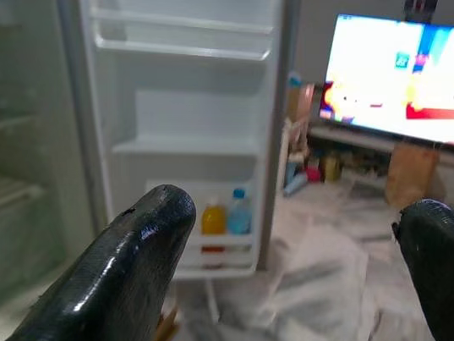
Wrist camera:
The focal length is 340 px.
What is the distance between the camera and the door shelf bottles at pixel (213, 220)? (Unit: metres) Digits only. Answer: 0.851
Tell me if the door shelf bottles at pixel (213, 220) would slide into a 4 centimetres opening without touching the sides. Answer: no
